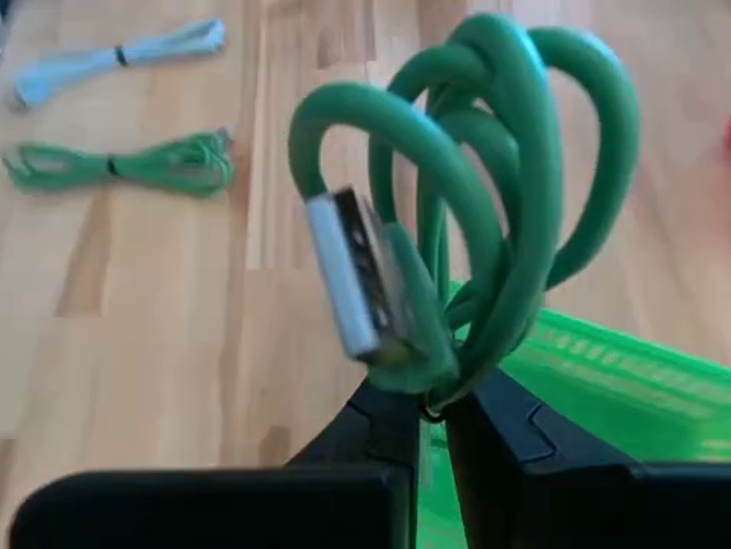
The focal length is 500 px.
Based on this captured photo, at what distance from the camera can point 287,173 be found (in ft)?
1.065

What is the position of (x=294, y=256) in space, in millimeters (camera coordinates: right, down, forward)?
(-42, -11, 301)

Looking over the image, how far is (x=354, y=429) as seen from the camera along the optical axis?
66mm

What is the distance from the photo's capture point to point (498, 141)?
6.8cm

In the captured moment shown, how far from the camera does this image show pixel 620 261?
0.878ft

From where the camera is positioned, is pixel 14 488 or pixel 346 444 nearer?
pixel 346 444

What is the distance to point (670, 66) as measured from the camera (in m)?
0.307

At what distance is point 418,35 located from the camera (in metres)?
0.350

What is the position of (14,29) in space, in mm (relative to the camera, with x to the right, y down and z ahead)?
(-294, -205, 424)

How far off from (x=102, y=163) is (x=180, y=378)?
16.1 centimetres

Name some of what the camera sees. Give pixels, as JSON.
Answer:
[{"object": "USB plug", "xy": [355, 290]}]

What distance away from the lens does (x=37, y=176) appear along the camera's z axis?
34.9 cm

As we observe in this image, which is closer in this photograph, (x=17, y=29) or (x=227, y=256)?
(x=227, y=256)

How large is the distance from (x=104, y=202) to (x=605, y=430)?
1.104 ft

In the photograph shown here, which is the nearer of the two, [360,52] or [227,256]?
[227,256]

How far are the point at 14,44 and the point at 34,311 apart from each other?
24.8cm

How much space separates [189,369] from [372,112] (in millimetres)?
254

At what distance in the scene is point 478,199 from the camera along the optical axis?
0.066 meters
